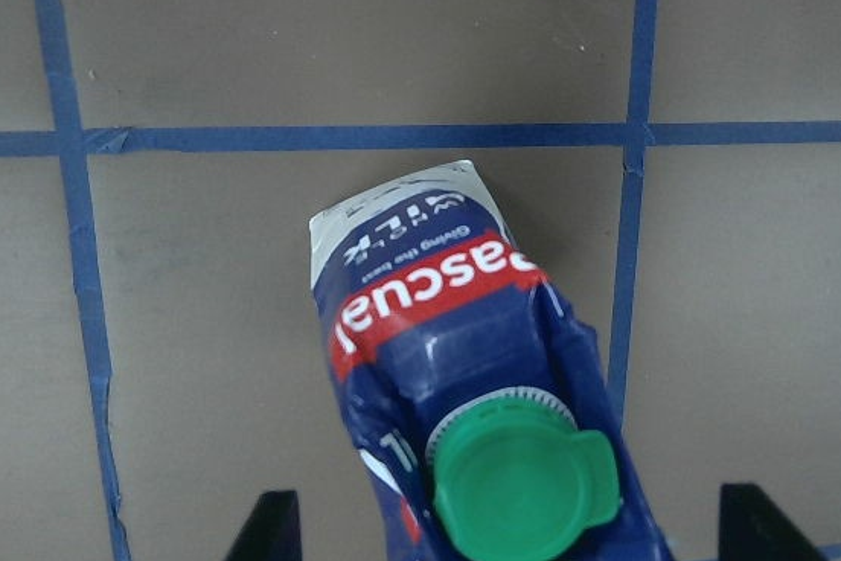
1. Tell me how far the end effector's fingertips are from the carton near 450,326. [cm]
That's about 4.9cm.
